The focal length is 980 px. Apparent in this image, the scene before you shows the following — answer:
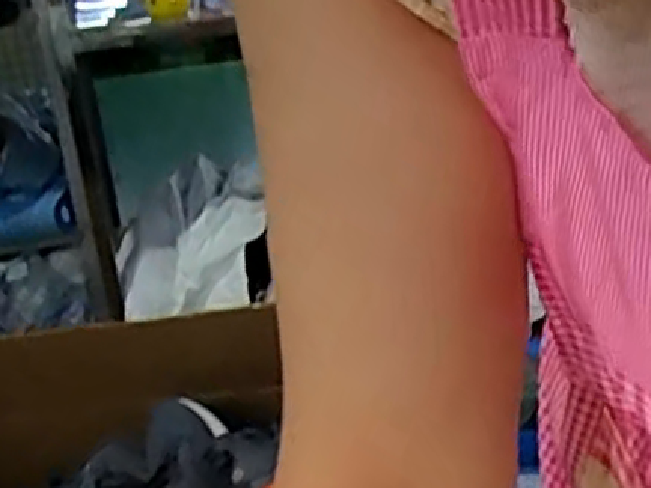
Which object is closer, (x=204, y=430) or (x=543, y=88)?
(x=543, y=88)

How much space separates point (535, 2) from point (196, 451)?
3.310ft

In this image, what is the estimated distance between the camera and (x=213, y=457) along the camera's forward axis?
3.492 ft

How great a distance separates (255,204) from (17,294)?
44.5 cm

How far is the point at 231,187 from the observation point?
1.728 meters

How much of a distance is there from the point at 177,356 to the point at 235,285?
302 mm

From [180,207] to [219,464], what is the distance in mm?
792

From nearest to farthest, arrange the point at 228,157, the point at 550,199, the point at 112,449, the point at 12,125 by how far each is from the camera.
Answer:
1. the point at 550,199
2. the point at 112,449
3. the point at 12,125
4. the point at 228,157

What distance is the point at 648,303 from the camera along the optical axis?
0.776ft

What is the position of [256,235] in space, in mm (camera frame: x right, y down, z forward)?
(-111, -13, 1591)

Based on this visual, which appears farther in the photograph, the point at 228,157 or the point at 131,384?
the point at 228,157

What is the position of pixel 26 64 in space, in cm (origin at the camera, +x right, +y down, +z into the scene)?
(-49.1, -29.6, 163.1)

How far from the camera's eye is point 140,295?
1577mm

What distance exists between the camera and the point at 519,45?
0.233 m

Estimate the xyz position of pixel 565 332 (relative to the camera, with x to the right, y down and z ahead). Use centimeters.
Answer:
(8.2, 3.0, 33.2)

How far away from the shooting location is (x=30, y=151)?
1.656m

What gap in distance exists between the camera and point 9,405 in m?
1.627

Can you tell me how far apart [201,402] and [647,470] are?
888 mm

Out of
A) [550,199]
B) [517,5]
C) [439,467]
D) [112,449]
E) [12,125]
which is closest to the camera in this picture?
[517,5]

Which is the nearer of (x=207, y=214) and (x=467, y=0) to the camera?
(x=467, y=0)

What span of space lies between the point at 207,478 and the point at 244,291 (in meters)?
0.467

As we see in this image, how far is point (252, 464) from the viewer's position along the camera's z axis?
1.061 meters

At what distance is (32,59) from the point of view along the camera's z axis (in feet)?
5.354
